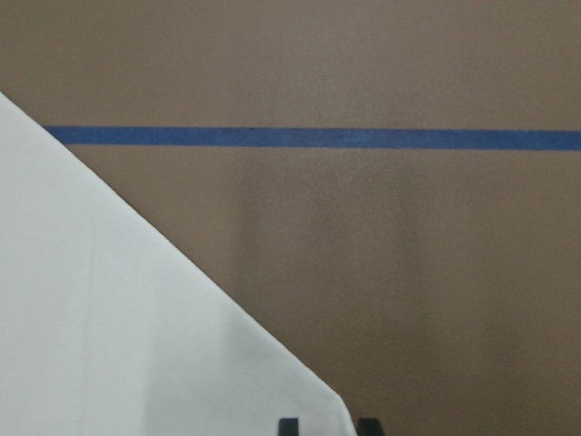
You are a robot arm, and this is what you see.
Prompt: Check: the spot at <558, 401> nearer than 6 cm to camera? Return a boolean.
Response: false

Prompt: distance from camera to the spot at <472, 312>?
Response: 16.3 cm

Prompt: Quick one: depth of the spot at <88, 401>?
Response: 16.1 cm

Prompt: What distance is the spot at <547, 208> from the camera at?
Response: 17.5 cm

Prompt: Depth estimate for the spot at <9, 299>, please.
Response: 17.7 cm

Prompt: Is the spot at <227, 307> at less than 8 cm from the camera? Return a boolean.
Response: false

